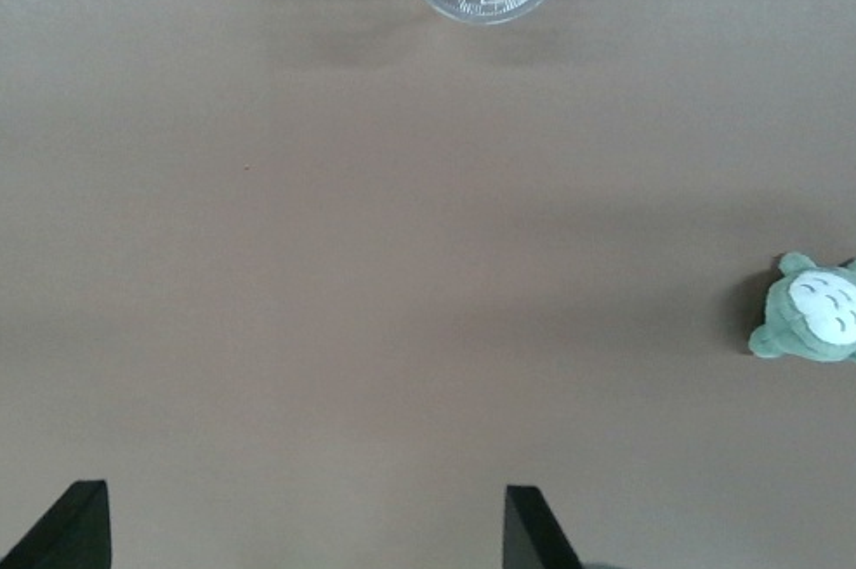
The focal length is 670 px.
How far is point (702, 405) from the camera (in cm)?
59.6
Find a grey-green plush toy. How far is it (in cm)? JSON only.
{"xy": [827, 314], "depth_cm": 52.1}
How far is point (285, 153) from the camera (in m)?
0.540
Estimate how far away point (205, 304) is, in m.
0.573
